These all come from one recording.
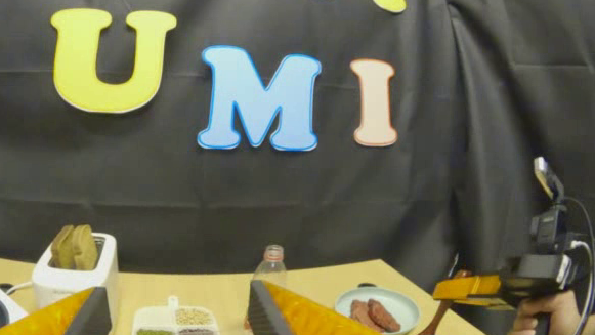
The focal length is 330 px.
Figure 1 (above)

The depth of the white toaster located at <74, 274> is 0.435 meters.
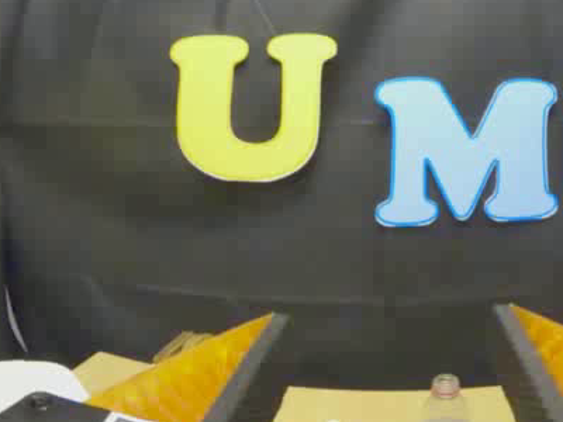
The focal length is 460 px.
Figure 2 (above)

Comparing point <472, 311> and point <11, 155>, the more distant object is point <11, 155>.
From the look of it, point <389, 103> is 0.833 meters from the camera.
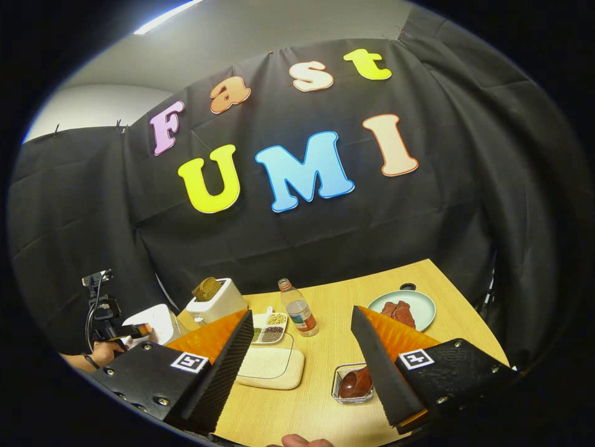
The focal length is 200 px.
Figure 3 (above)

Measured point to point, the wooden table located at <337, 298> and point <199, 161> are 0.877 meters apart.
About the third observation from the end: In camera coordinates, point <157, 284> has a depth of 0.740 meters.
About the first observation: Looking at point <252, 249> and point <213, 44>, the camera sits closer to point <213, 44>.
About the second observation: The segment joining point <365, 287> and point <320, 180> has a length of 0.263 meters.
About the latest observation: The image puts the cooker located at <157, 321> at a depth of 0.479 meters.
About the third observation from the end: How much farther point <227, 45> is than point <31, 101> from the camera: 0.228 meters.
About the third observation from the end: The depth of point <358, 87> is 1.026 meters.
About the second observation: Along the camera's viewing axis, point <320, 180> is 0.888 meters out.
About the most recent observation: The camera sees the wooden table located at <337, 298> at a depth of 0.636 meters.
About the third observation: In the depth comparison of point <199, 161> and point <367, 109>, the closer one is point <367, 109>.
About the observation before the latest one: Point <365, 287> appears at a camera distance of 0.898 meters.
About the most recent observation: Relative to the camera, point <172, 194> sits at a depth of 0.843 meters.
